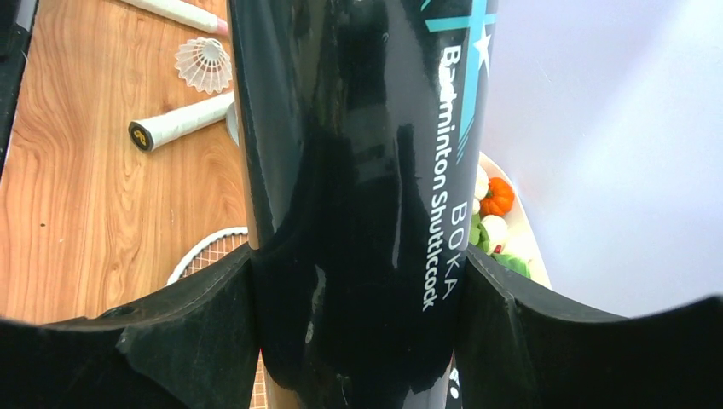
Operator: Does moving the tube leftward, as the camera sees it, eat into the gap between it and the white racquet handle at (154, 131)?
[a] no [b] yes
Robot: b
Operator: If a banner gradually covered the image from the top down, which of the shuttlecock or the white racquet handle would be hidden first?
[a] the shuttlecock [b] the white racquet handle
Robot: a
Operator: To approach the white racquet handle from the side facing the tube, do I come in from the right or left, in the camera view?
[a] right [b] left
Robot: a
Operator: Hooking the shuttlecock and towing it leftward across the picture would take it which way, toward the centre or away from the centre?
[a] toward the centre [b] away from the centre
Robot: b
Operator: To close the horizontal gap between the shuttlecock and the gripper by moving only the shuttlecock, should it be shifted right or left?
[a] left [b] right
Robot: b
Operator: Of the white racquet handle and the tube, is the tube the one that isn't nearer the camera?
[a] no [b] yes
Robot: a
